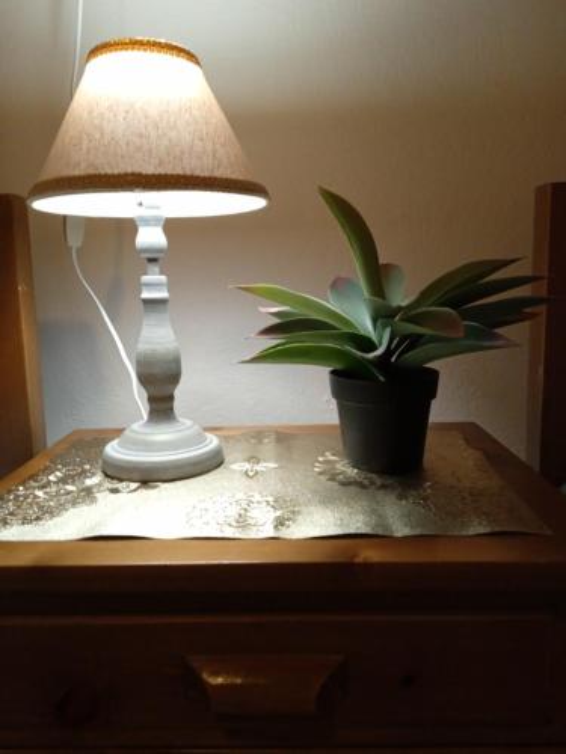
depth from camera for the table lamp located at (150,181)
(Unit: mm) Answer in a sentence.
The estimated depth of the table lamp located at (150,181) from the camera is 553 mm.
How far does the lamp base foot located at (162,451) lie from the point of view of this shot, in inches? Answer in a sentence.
The depth of the lamp base foot located at (162,451) is 25.5 in.
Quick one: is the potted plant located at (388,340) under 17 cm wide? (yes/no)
no
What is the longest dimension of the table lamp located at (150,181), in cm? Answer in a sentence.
Along its longest axis, the table lamp located at (150,181) measures 33.9 cm.
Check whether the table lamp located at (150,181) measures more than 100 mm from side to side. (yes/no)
yes
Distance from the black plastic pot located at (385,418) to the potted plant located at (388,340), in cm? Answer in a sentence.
distance from the potted plant located at (388,340) to the black plastic pot located at (385,418) is roughly 7.0 cm
